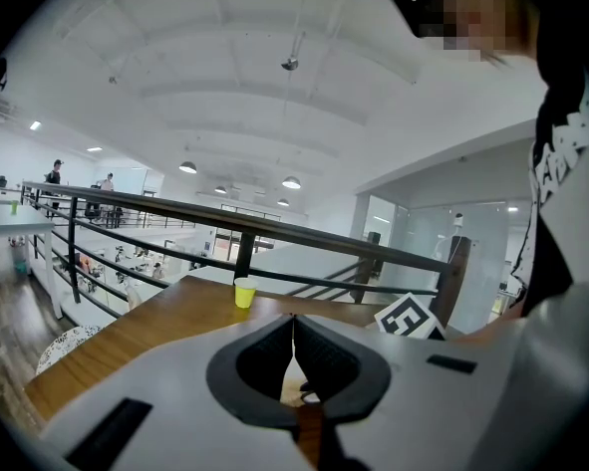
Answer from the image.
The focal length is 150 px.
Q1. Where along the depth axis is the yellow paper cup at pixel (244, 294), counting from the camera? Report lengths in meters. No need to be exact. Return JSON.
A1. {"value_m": 0.42}

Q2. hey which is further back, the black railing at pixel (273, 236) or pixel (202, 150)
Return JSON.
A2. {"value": "pixel (202, 150)"}

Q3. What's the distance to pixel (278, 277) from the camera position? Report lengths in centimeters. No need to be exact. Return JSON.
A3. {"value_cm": 69}

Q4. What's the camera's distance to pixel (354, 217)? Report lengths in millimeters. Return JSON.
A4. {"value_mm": 3220}

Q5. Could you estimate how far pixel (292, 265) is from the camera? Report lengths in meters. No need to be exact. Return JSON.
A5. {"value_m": 2.07}

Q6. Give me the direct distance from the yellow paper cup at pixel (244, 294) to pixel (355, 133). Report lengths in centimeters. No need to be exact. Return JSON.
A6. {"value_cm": 388}

